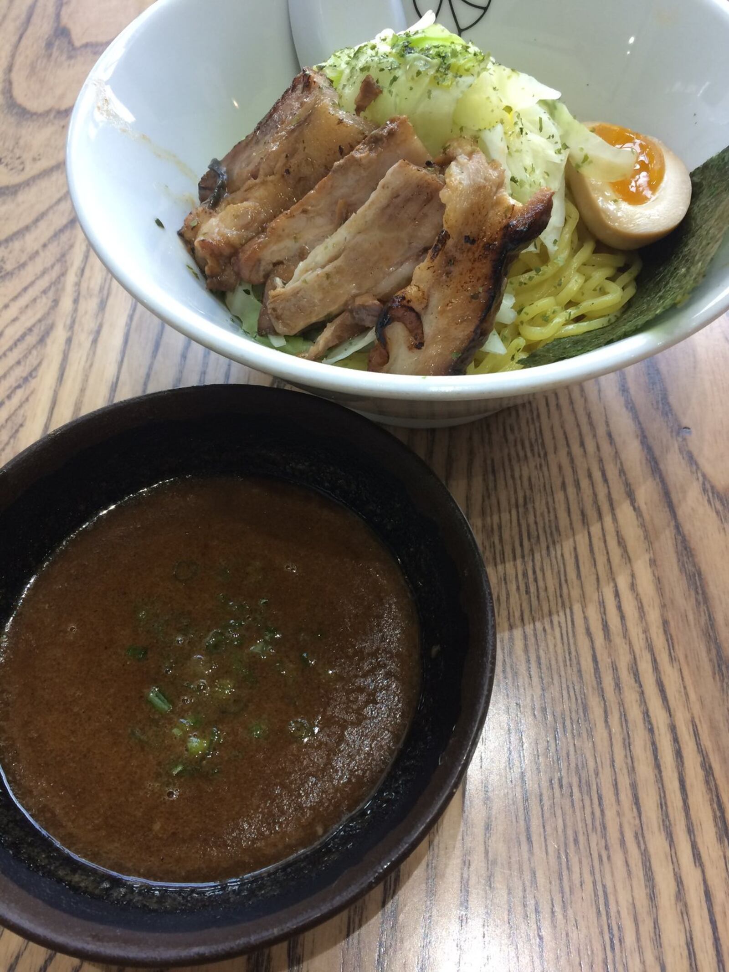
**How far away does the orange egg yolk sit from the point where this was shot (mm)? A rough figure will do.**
327

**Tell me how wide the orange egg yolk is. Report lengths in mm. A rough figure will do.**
31

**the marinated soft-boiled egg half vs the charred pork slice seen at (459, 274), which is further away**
marinated soft-boiled egg half

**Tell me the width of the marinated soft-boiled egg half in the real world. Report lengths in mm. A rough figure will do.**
43

